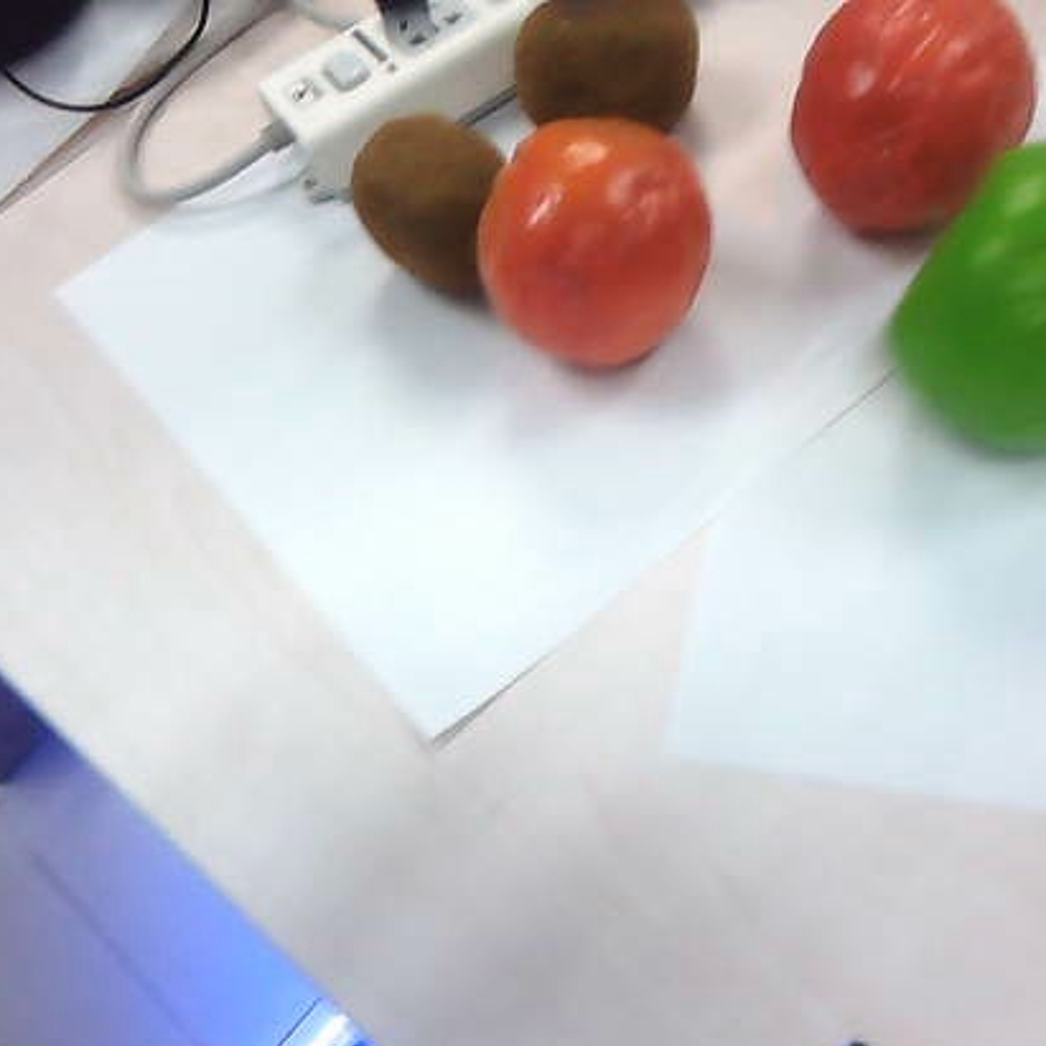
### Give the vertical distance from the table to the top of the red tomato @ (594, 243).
7.5 centimeters

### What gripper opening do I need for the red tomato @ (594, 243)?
7.2 centimeters

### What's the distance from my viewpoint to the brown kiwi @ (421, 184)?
40.2 centimeters

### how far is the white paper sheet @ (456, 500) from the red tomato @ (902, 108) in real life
18.3 centimeters

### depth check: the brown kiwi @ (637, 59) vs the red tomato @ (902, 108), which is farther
the brown kiwi

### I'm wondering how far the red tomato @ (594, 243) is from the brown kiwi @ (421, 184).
8.4 centimeters

